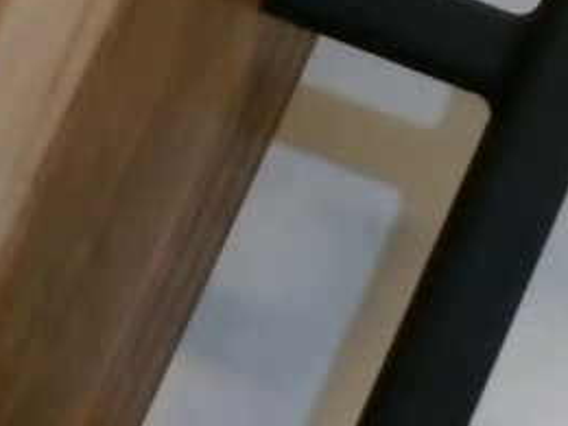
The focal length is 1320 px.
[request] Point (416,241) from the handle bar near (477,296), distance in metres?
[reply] Close to 0.079 meters.
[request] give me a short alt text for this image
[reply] close-up of wood and a black bar
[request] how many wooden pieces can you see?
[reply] just one
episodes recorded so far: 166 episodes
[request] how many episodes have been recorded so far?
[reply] 166 episodes have been recorded so far.
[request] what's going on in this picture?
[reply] a close-up of a brown wooden piece with a black handle-like bar attached beside it, over a pale surface with a tan shadow-like shape.
